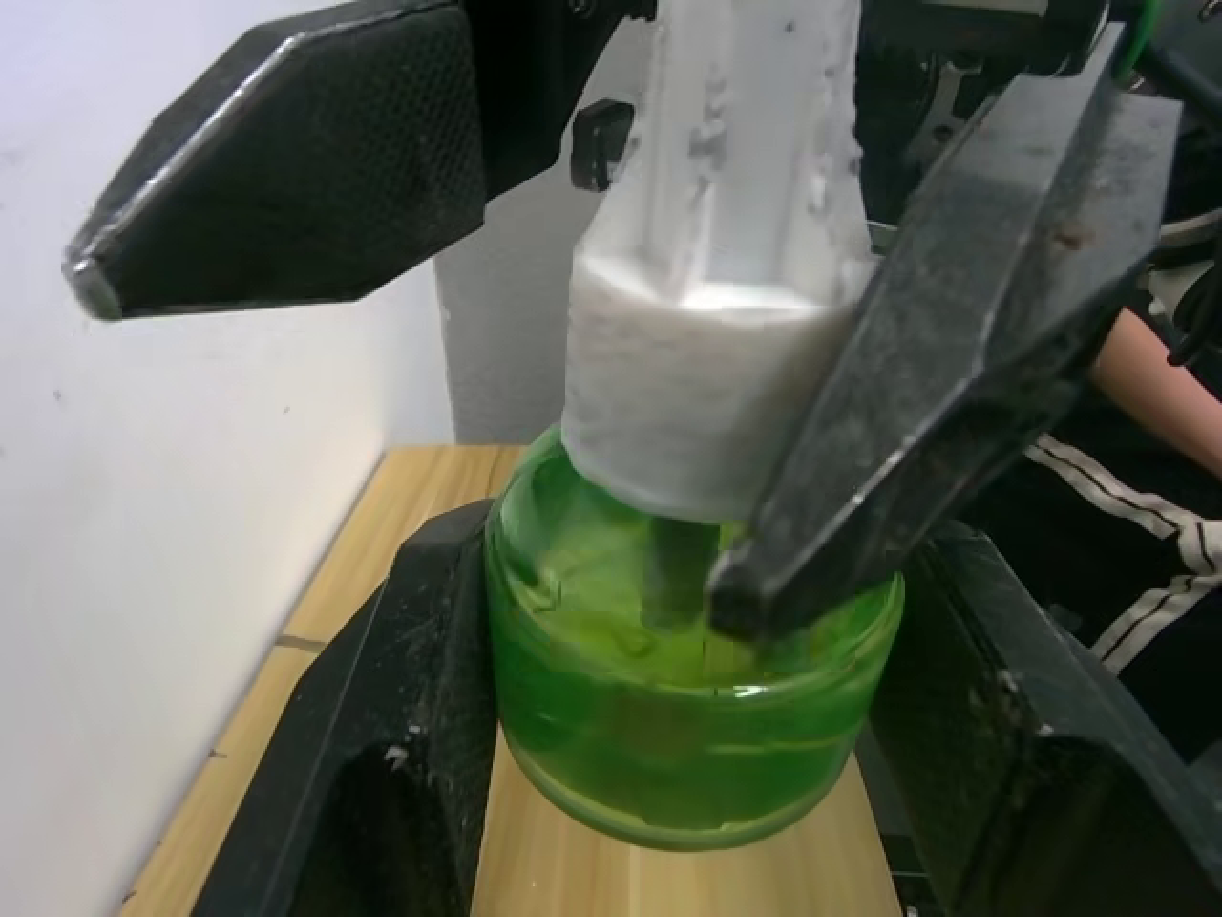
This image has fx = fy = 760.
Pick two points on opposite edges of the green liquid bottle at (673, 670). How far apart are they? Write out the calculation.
True size ≈ 3.8 cm
Endpoints: (487, 592), (853, 746)
Size in pixels = sqrt((853 - 487)^2 + (746 - 592)^2) = 397 px
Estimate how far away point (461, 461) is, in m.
0.573
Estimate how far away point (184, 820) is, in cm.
31.1
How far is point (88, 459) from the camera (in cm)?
26.9
